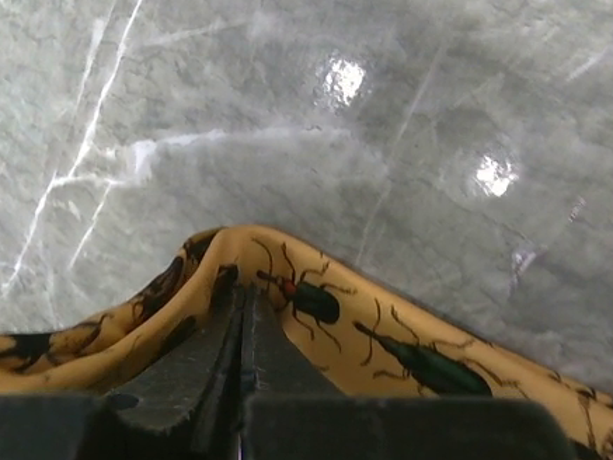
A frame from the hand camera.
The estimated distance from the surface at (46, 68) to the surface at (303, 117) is 124 mm.
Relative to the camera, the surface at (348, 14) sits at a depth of 120 mm.
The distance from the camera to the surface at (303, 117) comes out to 134 mm.
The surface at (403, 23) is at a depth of 113 mm.
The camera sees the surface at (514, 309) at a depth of 114 mm.
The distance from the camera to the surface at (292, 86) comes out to 134 mm.
